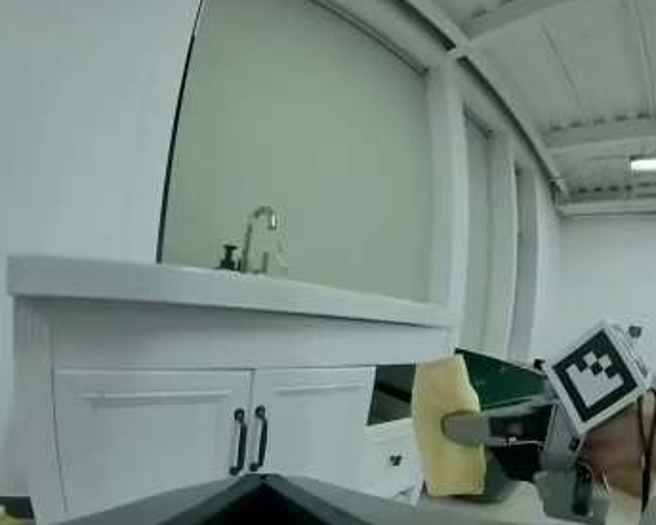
Q1. Check which of point (193, 396) and point (388, 111) is farther from the camera. Use a full sentence.
A1. Of the pair point (193, 396) and point (388, 111), the one farther out is point (388, 111).

Q2. If I'm looking through this camera, how far away is point (483, 258)? Roughly is fine. Use a full sentence.
A2. In this image, the depth of point (483, 258) is roughly 253 cm.

Q3. does point (71, 184) exceed 30 cm in distance from the camera
Yes or no?
A3. yes

Q4. If you stretched a string from point (388, 111) straight to point (71, 184), how long would it be? Roughly is fine. Use a full sentence.
A4. Going straight from point (388, 111) to point (71, 184) covers 176 cm.

Q5. Estimate how far from the lens point (31, 153) is. Roughly is fine. Use a full sentence.
A5. The range from the camera to point (31, 153) is 55 cm.

Q6. Find the distance between point (20, 461) and the camera. Roughly is fine. Use a full sentence.
A6. The picture puts point (20, 461) at a depth of 38 cm.

Q7. What is the Euclidean distance between point (483, 258) and point (31, 153)? Roughly is fine. Use a full sentence.
A7. The straight-line distance between point (483, 258) and point (31, 153) is 294 cm.

Q8. So how far away from us is point (382, 461) in this picture? Roughly is fine. Use a full sentence.
A8. The distance from the camera to point (382, 461) is 62 cm.

